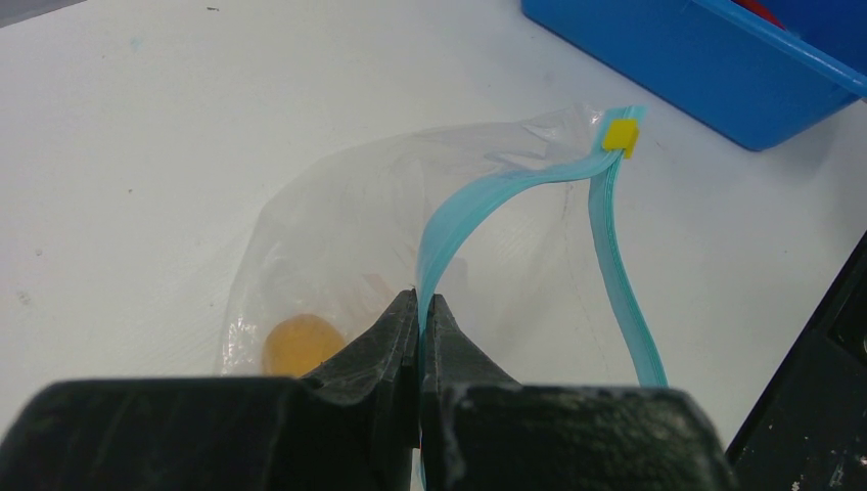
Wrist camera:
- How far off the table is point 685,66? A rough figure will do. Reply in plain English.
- Measured up from the table, point 685,66 is at 5 cm.
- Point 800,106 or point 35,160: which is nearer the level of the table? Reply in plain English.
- Of point 800,106 and point 35,160, point 35,160 is lower.
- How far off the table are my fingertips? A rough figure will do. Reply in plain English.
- The fingertips are 19 cm off the table.
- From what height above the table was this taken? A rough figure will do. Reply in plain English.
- The camera is 34 cm above the table.
